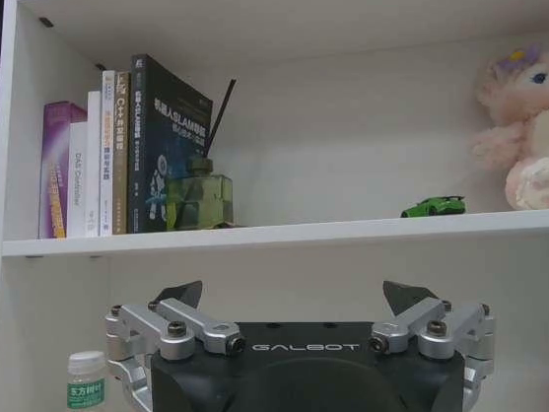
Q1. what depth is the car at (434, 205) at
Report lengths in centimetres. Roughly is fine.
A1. 43

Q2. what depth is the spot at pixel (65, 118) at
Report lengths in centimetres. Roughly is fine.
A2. 55

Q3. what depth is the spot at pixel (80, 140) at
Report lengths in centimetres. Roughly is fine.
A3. 54

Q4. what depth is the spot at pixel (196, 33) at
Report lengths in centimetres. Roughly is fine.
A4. 61

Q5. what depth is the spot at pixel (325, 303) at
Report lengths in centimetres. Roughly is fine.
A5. 64

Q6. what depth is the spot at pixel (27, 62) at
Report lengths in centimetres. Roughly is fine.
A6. 53

